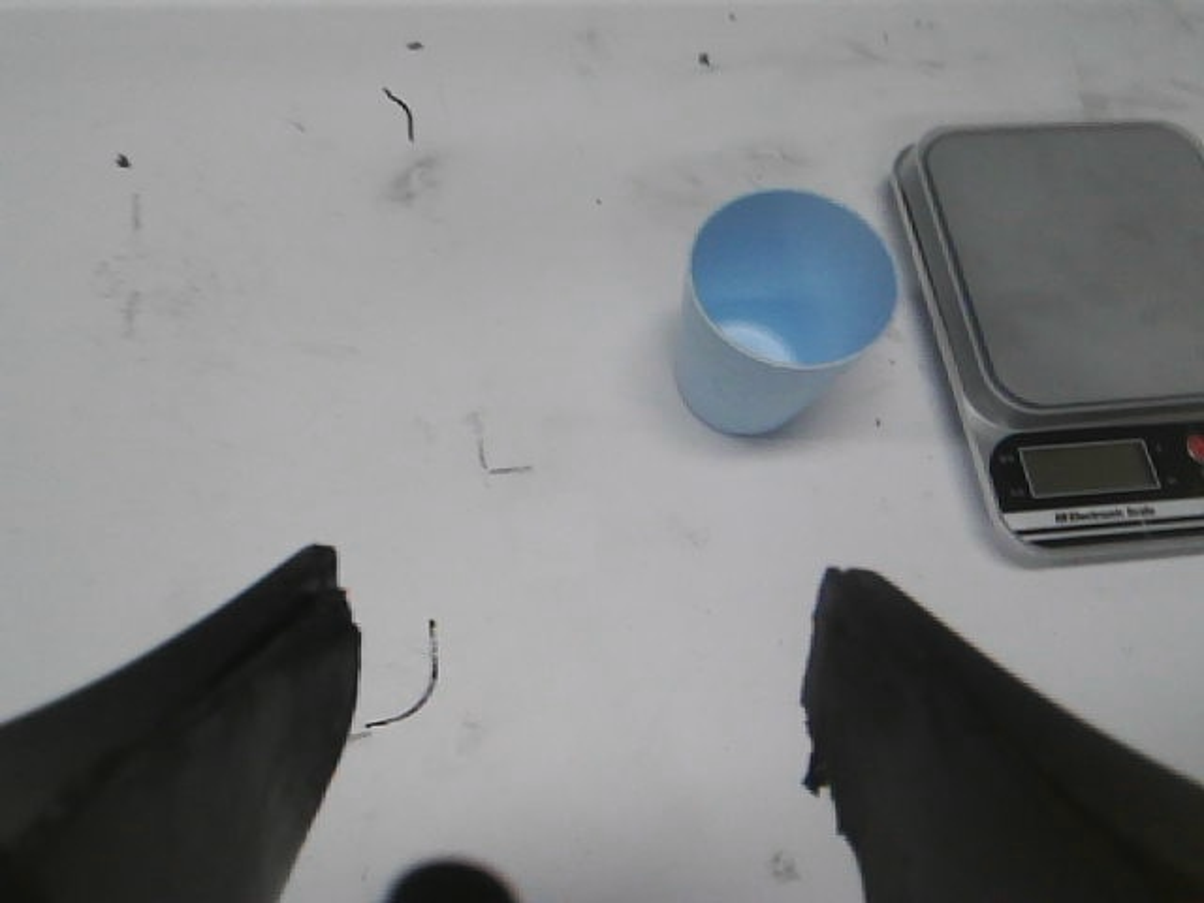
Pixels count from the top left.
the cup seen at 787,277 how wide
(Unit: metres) Around 0.095 m
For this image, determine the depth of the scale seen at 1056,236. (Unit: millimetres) Around 395 mm
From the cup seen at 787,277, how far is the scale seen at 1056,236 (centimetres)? Around 12.2 cm
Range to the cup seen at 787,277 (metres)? Around 0.372 m
